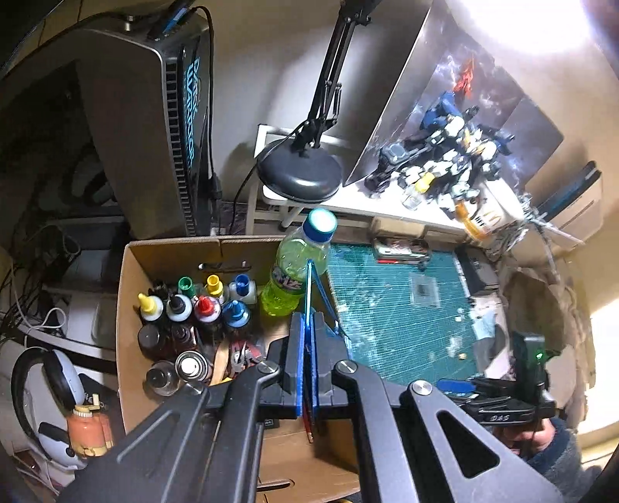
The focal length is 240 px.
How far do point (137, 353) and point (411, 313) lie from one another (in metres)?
0.540

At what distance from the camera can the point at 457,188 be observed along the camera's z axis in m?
0.428

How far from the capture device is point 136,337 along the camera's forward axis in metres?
0.241

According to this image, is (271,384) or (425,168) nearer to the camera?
(271,384)

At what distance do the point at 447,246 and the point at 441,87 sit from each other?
52.8 centimetres

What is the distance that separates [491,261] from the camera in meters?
0.661

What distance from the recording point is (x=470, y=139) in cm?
33.7

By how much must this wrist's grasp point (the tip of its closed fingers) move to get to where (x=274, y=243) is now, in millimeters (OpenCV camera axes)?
(-44, -55, 175)

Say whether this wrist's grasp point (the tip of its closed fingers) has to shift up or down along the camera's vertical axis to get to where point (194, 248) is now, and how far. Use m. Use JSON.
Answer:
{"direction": "up", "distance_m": 0.048}

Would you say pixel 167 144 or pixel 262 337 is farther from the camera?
pixel 262 337

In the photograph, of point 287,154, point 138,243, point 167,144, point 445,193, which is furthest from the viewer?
point 445,193

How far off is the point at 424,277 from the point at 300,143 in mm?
460

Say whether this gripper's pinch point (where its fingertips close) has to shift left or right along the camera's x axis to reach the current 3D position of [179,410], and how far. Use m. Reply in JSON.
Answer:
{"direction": "left", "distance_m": 0.038}

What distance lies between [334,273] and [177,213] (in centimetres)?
33.2

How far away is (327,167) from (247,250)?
187mm

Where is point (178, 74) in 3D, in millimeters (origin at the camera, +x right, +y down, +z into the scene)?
(-107, -152, 128)

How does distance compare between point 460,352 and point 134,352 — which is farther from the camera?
point 460,352

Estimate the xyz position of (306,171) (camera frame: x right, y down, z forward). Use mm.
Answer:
(-2, -134, 348)

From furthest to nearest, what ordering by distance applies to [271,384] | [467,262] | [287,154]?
[467,262], [287,154], [271,384]

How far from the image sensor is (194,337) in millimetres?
271

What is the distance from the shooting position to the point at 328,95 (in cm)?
27.4

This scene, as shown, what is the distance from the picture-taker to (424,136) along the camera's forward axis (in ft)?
1.241

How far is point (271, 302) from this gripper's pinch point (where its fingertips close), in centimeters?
22.6

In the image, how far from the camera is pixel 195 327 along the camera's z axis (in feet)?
0.947

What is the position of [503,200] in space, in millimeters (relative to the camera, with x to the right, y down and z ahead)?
(443, -134, 392)

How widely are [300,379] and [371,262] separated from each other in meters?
0.492

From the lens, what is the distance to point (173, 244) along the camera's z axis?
26.8cm
